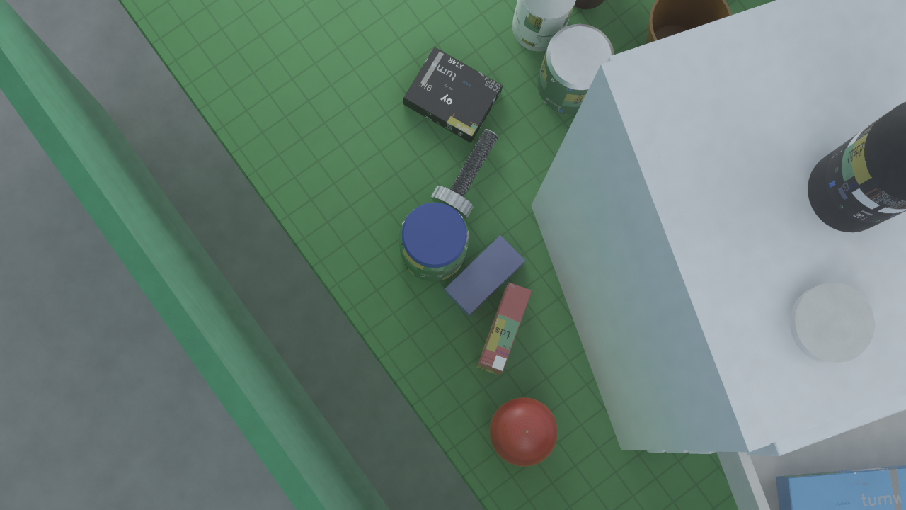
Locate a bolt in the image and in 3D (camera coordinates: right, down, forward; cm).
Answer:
(466, 176), at (1.5, -8.8, 142.7)

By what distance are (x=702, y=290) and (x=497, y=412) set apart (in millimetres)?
517

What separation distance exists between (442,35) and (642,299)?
0.549m

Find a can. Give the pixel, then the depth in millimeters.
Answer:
(572, 66), 1367 millimeters

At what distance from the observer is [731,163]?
2.982 feet

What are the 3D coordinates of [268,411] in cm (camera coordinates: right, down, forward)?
(-17.0, 14.4, 117.1)

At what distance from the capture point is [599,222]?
111.3cm

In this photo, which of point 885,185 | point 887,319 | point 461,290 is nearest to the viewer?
point 885,185

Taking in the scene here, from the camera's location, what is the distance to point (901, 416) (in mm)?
1095

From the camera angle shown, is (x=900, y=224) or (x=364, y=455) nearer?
(x=900, y=224)

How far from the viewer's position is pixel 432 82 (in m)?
1.442

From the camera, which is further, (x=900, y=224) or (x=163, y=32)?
(x=163, y=32)

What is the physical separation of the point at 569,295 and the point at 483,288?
0.315 feet

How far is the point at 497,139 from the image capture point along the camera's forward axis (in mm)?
1441

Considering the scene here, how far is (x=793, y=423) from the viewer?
2.896ft

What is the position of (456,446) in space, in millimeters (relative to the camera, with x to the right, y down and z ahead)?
(4, 213, 1412)

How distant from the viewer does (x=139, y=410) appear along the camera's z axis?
2.051 metres

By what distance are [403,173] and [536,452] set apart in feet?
1.155

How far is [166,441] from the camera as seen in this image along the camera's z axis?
6.709ft
